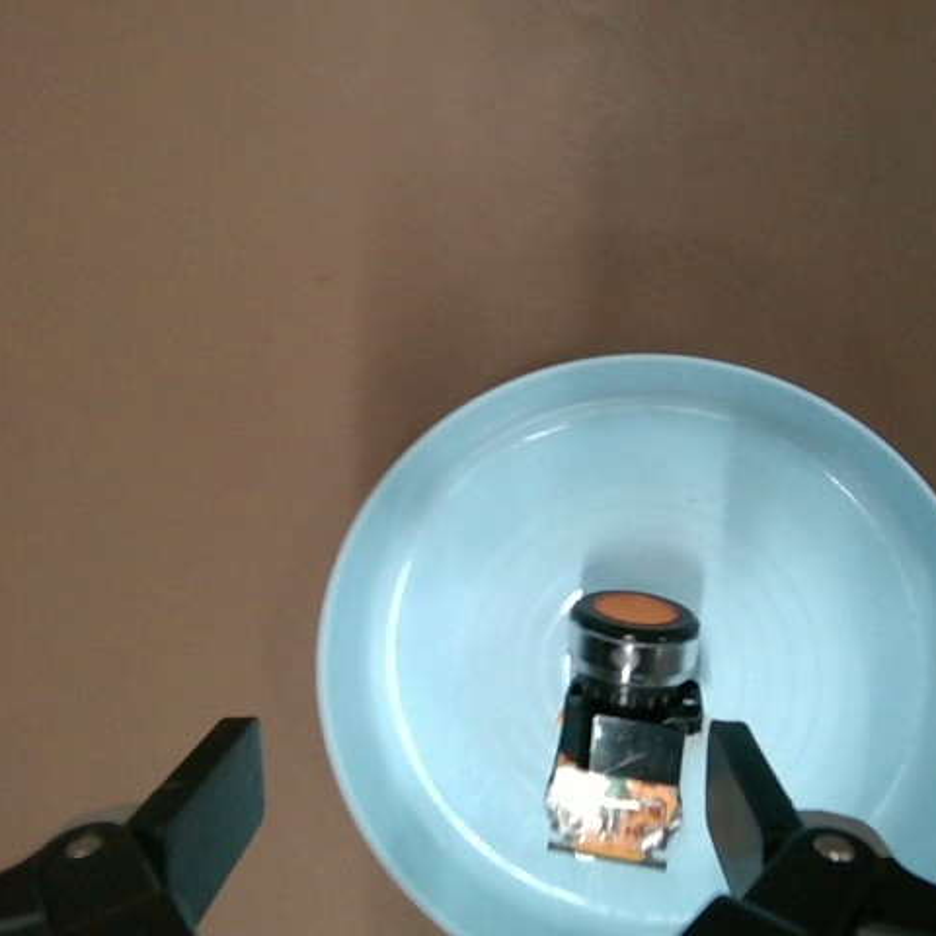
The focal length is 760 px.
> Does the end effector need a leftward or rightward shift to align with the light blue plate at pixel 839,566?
Right
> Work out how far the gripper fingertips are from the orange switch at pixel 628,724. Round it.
Approx. 4 cm
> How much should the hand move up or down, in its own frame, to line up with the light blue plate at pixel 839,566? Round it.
Up by 3 cm
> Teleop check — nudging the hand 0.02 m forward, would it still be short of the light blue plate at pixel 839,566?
Yes
